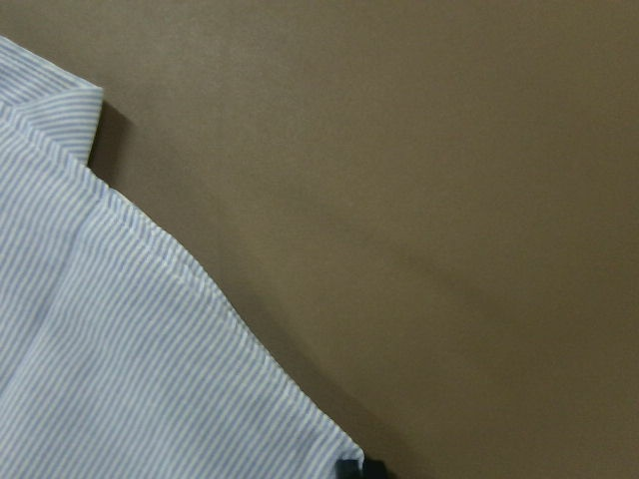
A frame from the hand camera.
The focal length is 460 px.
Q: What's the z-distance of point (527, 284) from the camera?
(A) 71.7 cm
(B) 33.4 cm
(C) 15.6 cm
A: C
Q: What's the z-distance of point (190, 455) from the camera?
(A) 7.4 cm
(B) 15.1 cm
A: B
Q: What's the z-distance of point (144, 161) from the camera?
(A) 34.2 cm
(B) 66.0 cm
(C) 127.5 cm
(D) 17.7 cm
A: D
